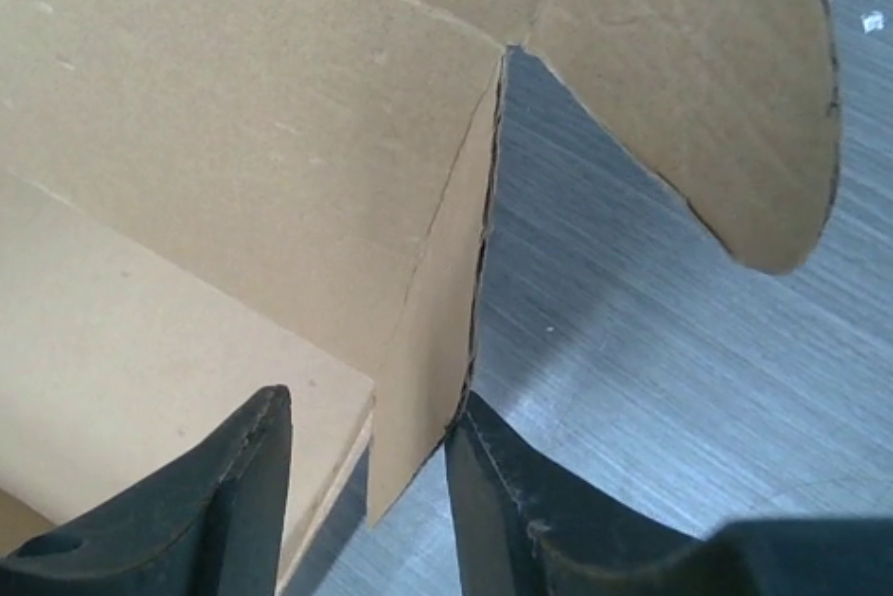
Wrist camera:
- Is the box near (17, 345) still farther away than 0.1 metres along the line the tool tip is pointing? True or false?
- true
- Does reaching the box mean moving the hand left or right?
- left
